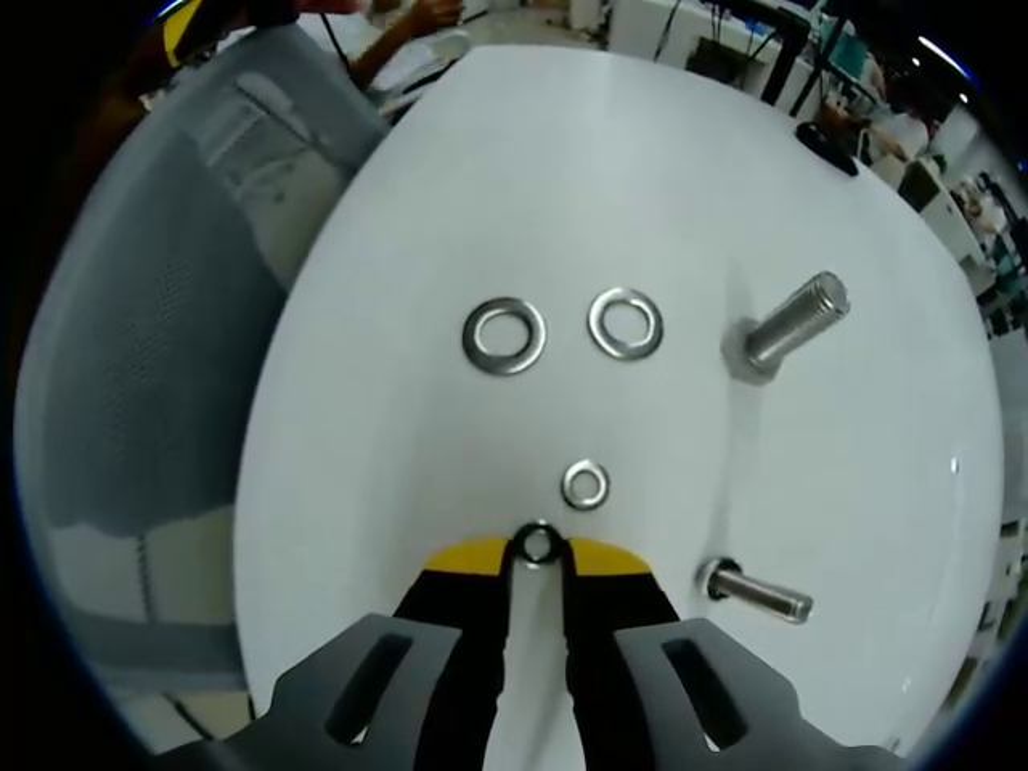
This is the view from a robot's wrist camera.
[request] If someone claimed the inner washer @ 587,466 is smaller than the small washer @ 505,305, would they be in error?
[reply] no
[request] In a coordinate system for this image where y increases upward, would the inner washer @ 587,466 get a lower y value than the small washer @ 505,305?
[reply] yes
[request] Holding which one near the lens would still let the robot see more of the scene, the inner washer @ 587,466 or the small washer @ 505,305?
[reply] the inner washer
